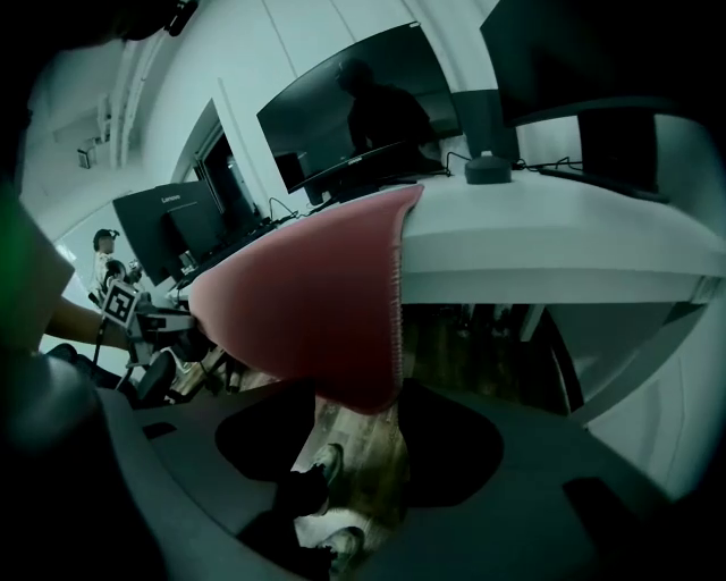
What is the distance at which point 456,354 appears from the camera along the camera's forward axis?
0.754 m

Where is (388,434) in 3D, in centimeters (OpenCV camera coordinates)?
(11.4, 56.2, 57.6)

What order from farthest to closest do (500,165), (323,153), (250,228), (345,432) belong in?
(250,228)
(345,432)
(323,153)
(500,165)

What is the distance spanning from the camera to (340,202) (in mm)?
484

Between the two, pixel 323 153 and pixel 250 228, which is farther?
pixel 250 228

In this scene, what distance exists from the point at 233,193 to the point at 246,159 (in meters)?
0.734

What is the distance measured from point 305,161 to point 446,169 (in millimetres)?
453

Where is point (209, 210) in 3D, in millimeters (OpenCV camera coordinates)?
(-807, -451, 686)

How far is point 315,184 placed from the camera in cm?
63.1

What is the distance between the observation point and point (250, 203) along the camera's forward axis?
84.6 cm

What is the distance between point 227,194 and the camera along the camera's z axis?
125.6cm

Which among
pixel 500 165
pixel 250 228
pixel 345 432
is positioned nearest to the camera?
pixel 500 165

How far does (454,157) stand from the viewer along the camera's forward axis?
0.345m

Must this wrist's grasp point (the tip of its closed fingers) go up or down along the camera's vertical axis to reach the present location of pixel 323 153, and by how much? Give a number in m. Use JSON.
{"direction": "up", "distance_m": 0.508}

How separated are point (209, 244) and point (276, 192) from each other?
1.507 ft

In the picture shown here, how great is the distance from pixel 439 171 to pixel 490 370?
0.805m

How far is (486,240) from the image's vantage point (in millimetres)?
69

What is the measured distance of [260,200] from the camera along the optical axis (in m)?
0.876

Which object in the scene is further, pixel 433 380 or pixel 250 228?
pixel 250 228

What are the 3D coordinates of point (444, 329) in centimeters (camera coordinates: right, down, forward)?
(46.9, 19.6, 89.5)

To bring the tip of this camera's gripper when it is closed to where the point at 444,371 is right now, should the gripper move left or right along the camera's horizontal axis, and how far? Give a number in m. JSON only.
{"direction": "right", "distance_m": 0.395}

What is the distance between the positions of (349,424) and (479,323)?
2.736ft

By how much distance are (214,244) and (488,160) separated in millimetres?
982

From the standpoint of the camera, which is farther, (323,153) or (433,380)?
(433,380)

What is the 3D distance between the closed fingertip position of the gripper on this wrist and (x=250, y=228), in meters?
1.165

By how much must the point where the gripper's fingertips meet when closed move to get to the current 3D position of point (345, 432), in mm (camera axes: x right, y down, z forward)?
(-58, 552, 523)

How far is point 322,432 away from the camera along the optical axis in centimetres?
65.3
